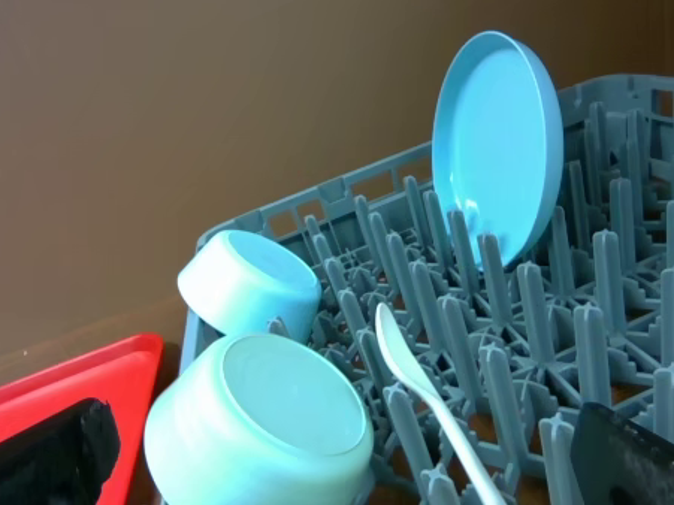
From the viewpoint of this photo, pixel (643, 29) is 575 millimeters away.
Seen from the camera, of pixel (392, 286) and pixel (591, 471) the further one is pixel (392, 286).
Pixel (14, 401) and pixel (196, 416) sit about 440 millimeters from each other.
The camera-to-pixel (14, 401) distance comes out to 531 millimeters.
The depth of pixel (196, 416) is 215 millimeters.
